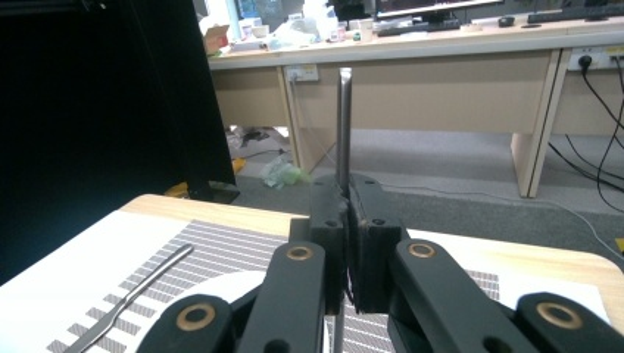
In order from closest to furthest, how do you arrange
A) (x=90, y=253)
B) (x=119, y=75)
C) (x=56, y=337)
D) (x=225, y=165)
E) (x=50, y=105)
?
(x=56, y=337) → (x=90, y=253) → (x=50, y=105) → (x=119, y=75) → (x=225, y=165)

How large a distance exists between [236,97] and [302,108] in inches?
16.96

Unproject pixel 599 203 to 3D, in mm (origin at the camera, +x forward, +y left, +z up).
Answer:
(1417, -1284, -118)

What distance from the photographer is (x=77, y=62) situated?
123.2 centimetres

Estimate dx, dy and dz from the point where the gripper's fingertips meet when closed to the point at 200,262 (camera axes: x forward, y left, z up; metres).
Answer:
(0.328, 0.162, -0.111)

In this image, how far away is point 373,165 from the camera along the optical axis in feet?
6.661

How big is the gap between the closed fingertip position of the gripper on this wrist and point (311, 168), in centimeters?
193.4

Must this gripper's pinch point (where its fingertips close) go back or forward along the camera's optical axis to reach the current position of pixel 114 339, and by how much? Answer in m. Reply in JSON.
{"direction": "forward", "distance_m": 0.238}

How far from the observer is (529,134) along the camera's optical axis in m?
1.415

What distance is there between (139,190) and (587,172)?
7.365ft

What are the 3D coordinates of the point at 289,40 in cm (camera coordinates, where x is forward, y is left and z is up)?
(174.6, 12.4, 74.9)

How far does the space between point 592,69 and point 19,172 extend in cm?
208.5

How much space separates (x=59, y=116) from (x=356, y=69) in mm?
1247

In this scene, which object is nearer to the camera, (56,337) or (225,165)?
(56,337)

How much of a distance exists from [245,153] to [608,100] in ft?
6.695

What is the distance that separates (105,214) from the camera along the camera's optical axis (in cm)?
139.8

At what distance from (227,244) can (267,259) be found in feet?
0.248

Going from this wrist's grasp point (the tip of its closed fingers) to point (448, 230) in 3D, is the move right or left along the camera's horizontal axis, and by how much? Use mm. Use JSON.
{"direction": "right", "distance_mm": 592}

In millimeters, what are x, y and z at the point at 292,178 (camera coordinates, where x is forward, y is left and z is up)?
(1899, 117, -9)

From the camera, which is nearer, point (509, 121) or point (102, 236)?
point (102, 236)

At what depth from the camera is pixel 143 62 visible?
1.418 metres

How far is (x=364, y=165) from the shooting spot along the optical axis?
2046mm

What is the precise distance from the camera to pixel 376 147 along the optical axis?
2.250m

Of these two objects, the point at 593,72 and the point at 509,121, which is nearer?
the point at 593,72

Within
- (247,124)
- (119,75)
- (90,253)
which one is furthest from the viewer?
(247,124)

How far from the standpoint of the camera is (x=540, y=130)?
1350 millimetres

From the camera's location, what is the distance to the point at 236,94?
1.890 meters
